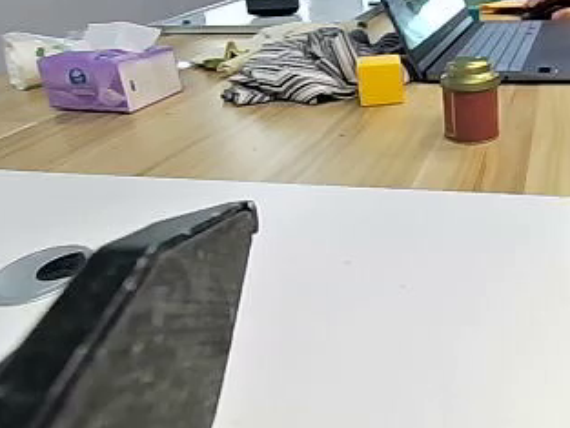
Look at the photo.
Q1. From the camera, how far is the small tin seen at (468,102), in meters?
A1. ~0.469 m

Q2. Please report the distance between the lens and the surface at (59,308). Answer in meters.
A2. ~0.069 m

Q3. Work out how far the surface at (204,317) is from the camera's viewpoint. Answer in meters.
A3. ~0.086 m

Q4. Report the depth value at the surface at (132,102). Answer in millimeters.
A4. ~713 mm

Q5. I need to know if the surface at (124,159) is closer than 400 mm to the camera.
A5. Nope

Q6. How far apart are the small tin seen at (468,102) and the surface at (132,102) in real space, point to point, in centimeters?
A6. ~41.9 cm

